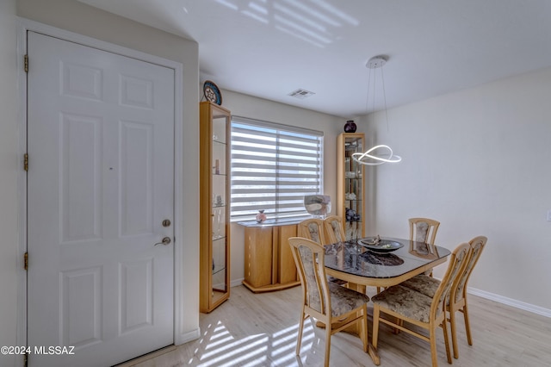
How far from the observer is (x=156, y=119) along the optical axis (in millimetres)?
2025

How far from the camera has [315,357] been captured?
6.41 ft

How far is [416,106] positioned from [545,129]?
4.82 feet

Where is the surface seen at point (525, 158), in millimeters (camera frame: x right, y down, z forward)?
(2903, -285, 2781)

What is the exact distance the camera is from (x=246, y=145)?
3.49 metres

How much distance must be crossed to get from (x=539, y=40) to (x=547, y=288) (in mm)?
2533

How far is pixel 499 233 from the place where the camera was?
2.94 metres

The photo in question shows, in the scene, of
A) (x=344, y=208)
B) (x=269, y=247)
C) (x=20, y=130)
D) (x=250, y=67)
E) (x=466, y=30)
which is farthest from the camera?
(x=344, y=208)

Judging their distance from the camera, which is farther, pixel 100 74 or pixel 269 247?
pixel 269 247

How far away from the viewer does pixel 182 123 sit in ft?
7.09

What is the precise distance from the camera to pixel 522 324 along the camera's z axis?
2457mm

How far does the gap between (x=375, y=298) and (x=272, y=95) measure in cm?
283

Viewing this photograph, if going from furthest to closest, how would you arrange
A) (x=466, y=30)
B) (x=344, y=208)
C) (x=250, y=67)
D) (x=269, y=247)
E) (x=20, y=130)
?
(x=344, y=208), (x=269, y=247), (x=250, y=67), (x=466, y=30), (x=20, y=130)

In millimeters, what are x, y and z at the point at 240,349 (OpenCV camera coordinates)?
(-300, 1428, 2064)

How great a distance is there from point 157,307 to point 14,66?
196cm

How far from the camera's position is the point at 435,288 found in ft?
7.00

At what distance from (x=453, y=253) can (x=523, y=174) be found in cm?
209

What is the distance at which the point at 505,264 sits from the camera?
288 cm

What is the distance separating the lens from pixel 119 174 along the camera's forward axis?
1873mm

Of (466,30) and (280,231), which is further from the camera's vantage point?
(280,231)

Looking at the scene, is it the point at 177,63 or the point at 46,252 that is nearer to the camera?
the point at 46,252

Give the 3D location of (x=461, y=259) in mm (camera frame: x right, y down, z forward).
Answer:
(1368, 559, 1759)

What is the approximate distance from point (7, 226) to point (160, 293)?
1.11m
